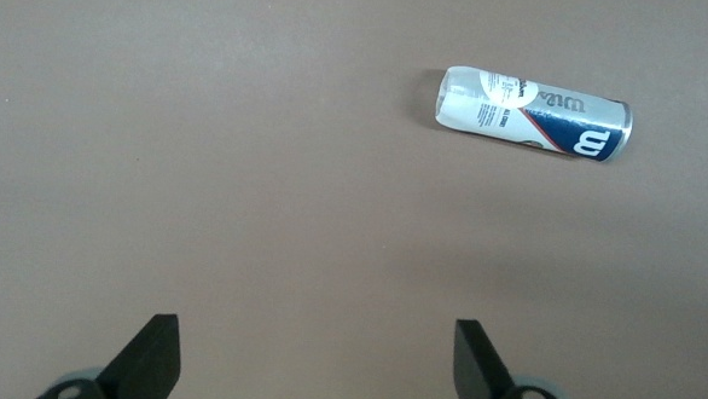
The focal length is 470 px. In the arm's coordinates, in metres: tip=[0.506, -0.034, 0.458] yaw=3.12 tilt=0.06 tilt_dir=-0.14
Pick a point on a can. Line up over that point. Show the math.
Can: at (516, 109)
Going straight down, the gripper lands at: (358, 186)
Gap right in the picture: about 0.183 m
Gap up in the picture: about 0.095 m
Picture right, in the arm's axes = (cos(yaw), sin(yaw)) = (cos(3.12), sin(3.12)) = (-1.000, 0.022)
Picture up, in the arm's axes = (-sin(yaw), cos(yaw)) = (-0.022, -1.000)
Move = gap right * picture right + gap up * picture up = 0.183 * (-1.000, 0.022) + 0.095 * (-0.022, -1.000) = (-0.185, -0.091) m
New position = tip + move = (0.506, -0.034) + (-0.185, -0.091) = (0.321, -0.125) m
Distance to move = sqrt((-0.185)^2 + (-0.091)^2) = 0.206 m
Lined up already (within 0.02 m)? 0.206 >= 0.02, so no
